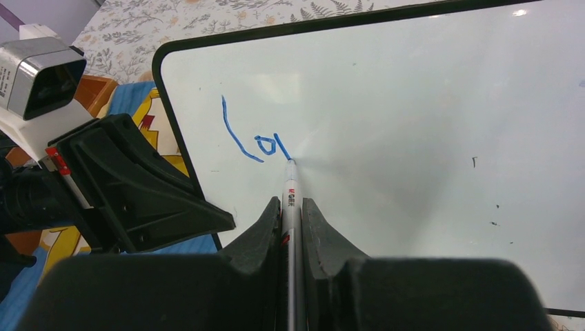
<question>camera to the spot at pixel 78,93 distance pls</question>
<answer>466 millimeters</answer>
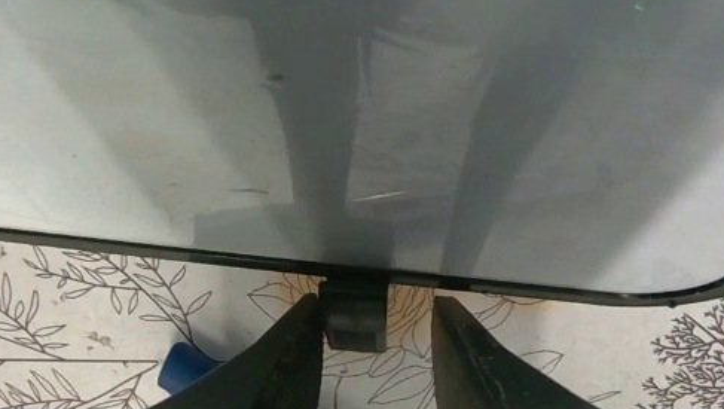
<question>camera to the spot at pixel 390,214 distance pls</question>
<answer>104 millimeters</answer>
